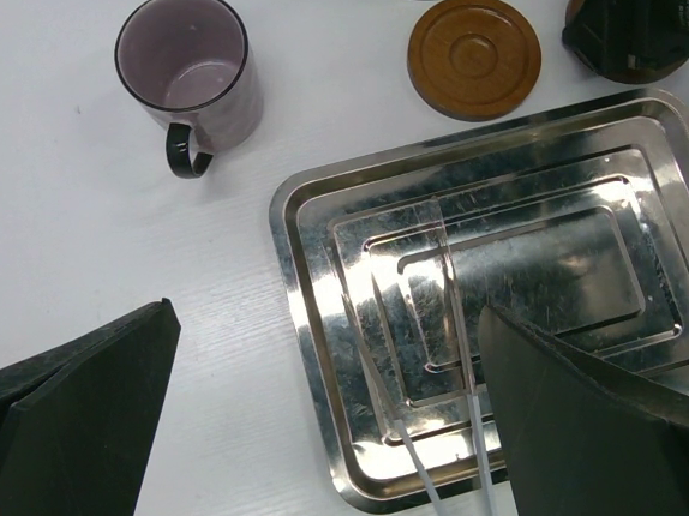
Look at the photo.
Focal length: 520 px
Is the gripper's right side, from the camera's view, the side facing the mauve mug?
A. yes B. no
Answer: B. no
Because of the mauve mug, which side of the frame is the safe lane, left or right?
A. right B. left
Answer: A. right
